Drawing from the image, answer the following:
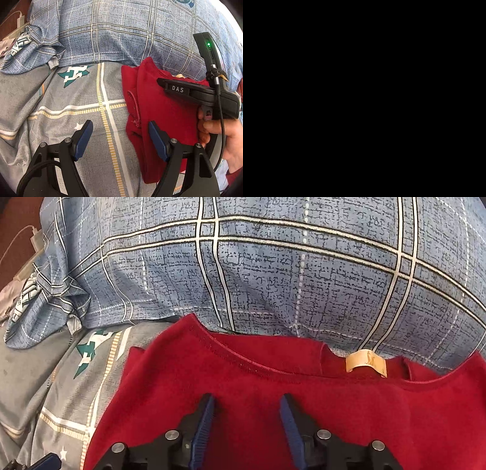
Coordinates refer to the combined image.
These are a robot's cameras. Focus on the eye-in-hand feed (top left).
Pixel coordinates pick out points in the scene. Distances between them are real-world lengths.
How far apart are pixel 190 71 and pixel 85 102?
34.3 cm

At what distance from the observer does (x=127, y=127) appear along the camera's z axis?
126mm

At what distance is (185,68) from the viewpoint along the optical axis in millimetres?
250

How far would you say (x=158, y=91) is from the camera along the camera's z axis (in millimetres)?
145

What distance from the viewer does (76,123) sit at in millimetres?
131

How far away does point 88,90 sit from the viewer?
0.571 feet

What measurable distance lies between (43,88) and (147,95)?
22.4 cm

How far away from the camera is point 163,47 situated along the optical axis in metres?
0.211

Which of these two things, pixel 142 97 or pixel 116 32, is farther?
pixel 116 32

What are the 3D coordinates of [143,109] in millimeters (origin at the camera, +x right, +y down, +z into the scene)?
(32, 14, 124)

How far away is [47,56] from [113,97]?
0.220 m

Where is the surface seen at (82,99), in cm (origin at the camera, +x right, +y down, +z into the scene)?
(-6.8, 0.1, 15.9)

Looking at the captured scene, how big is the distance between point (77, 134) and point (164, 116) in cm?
11.5

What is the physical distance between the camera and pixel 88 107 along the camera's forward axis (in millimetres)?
152

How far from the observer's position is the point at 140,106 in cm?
12.5

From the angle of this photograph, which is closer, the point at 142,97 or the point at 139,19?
the point at 142,97

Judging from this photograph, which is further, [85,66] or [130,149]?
[85,66]
